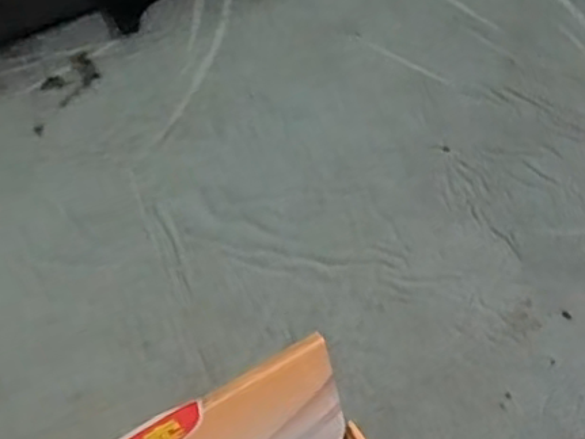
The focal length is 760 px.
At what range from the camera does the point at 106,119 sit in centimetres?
86.9

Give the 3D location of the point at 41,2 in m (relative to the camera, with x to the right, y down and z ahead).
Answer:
(-0.273, -0.242, 0.956)

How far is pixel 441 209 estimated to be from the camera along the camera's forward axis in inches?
29.51

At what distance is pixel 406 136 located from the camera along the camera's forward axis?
81.3 cm

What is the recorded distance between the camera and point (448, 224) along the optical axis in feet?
2.42

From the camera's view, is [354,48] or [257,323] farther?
[354,48]

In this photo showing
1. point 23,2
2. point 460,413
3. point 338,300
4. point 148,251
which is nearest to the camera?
point 460,413

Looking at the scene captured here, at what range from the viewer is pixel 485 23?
910 millimetres

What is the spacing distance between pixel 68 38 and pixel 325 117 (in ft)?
1.04

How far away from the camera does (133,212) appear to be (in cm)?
79.3

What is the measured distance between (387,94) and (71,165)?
33.5 centimetres

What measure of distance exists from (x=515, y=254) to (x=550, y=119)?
0.590ft

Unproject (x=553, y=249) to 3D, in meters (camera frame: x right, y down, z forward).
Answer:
(0.253, 0.029, 0.710)

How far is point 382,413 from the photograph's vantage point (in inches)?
24.97

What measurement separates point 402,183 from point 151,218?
248mm

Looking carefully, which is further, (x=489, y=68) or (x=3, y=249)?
(x=489, y=68)

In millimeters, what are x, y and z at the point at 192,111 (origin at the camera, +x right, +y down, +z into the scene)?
(-102, -113, 863)

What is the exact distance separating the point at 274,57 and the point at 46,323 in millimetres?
382

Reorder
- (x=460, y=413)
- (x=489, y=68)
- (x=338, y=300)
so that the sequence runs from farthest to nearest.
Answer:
(x=489, y=68), (x=338, y=300), (x=460, y=413)

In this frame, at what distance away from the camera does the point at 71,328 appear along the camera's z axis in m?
0.72

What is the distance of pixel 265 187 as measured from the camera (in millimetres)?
796

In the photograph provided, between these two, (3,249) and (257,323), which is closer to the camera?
(257,323)

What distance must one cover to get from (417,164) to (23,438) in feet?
1.43
